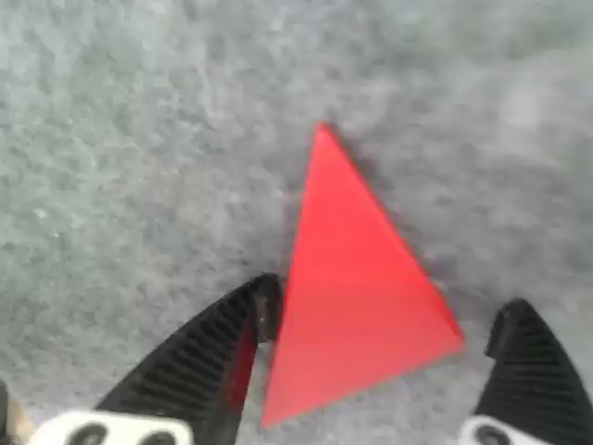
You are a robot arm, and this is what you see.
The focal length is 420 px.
What's the range from the camera to the red triangle at pixel 357,297?
a) 3.0 cm
b) 5.8 cm
c) 1.5 cm
d) 11.3 cm
d)
In this image, is the surface at 204,214 over 8 cm away from the camera?
a) Yes
b) No
a)
The surface at 292,408 is how far from the camera?
a) 13.3 cm
b) 28.3 cm
a)
camera to the surface at 171,171 distance pls
a) 17.3 cm
b) 6.7 cm
c) 10.7 cm
c)
